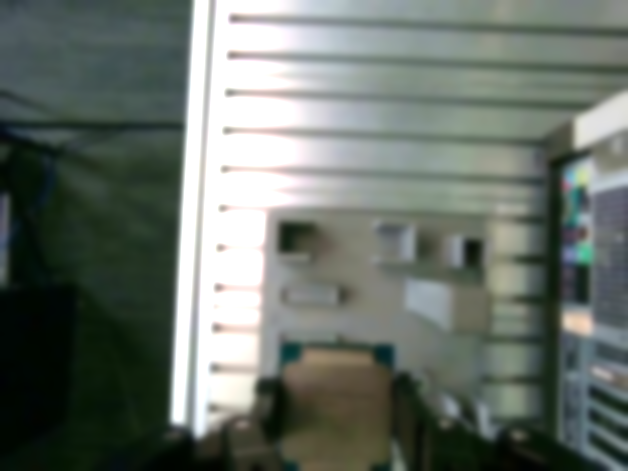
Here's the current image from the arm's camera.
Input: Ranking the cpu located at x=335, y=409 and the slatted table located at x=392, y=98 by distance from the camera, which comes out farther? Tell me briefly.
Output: Probably the slatted table.
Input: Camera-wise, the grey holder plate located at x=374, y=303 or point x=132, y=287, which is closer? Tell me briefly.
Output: Pretty sure it's the grey holder plate located at x=374, y=303.
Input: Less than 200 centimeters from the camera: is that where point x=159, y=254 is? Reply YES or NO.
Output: YES.
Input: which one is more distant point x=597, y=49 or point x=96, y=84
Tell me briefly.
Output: I'd go with point x=96, y=84.
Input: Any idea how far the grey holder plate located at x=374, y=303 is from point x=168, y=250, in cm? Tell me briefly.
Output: Roughly 100.7 centimeters in a straight line.
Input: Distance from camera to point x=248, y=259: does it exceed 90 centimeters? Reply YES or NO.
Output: NO.
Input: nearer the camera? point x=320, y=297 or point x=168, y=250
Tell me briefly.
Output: That's point x=320, y=297.
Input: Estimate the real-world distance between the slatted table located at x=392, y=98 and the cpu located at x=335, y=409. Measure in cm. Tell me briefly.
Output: I get 33.5 centimeters.
